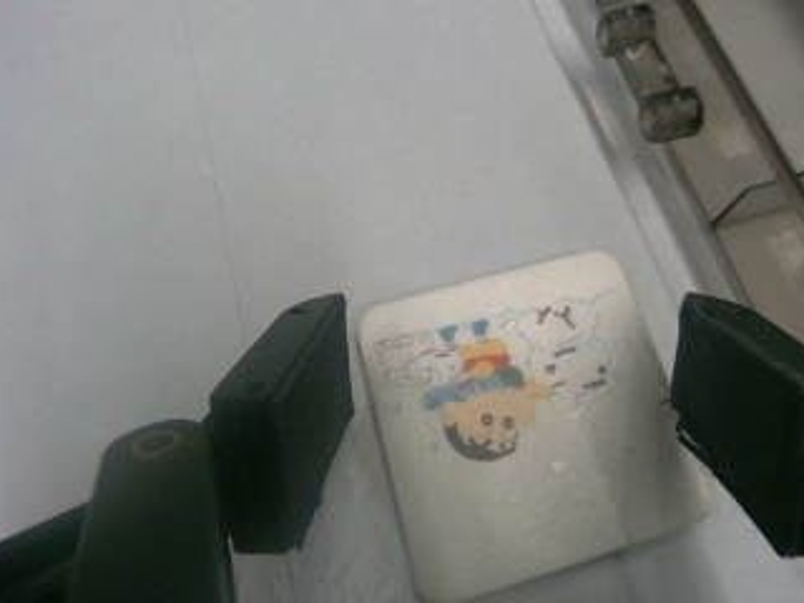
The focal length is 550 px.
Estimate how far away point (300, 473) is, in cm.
7.0
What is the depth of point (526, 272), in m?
0.115
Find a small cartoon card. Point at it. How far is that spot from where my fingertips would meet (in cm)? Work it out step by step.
Where the fingertips would meet: at (507, 332), depth ≈ 11.2 cm
Small cartoon card: at (543, 471), depth ≈ 10.2 cm
Forward = object depth - fingertip depth = 10.2 - 11.2 = -1.0 cm
Right of the fingertips ≈ 0.6 cm
Down from the fingertips ≈ 2.5 cm
Total distance = √(forward² + right² + down²) = √((-1.0)² + 0.6² + 2.5²) = 2.8 cm
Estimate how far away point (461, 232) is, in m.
0.125
